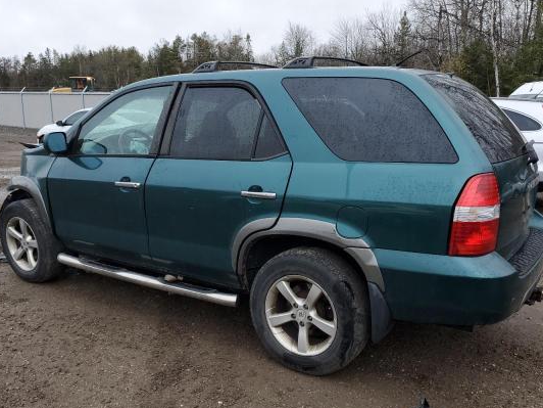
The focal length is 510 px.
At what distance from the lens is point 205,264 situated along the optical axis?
333 cm

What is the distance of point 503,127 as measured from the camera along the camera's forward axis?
3156 millimetres

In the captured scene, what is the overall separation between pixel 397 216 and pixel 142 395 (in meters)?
1.74

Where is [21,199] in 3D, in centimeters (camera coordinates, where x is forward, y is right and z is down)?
(450, -222, -4)

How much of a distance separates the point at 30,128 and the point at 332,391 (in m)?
27.4

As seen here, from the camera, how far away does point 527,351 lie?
3401mm

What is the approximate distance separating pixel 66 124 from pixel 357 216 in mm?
10689

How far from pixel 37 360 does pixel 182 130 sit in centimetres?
177

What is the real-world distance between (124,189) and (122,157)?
0.84 ft

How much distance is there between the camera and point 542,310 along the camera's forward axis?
160 inches

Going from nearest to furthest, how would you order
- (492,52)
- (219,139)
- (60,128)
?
1. (219,139)
2. (60,128)
3. (492,52)

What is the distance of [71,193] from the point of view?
13.1ft

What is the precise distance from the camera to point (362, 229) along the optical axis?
2696mm

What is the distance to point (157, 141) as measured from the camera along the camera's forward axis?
3.56 m

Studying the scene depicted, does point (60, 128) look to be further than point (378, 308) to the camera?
Yes

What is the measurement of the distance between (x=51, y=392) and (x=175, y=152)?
1653 millimetres

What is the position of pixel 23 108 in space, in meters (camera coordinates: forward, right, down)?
(26.95, -13.16, -5.04)

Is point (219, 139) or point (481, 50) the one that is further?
point (481, 50)

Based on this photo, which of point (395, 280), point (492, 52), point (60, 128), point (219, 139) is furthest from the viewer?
point (492, 52)

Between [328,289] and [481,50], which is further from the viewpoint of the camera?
[481,50]

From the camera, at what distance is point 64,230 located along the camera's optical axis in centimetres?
415

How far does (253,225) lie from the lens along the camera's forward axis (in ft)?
9.84

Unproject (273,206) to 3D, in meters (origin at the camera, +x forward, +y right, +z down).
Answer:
(2.94, 0.01, 0.01)
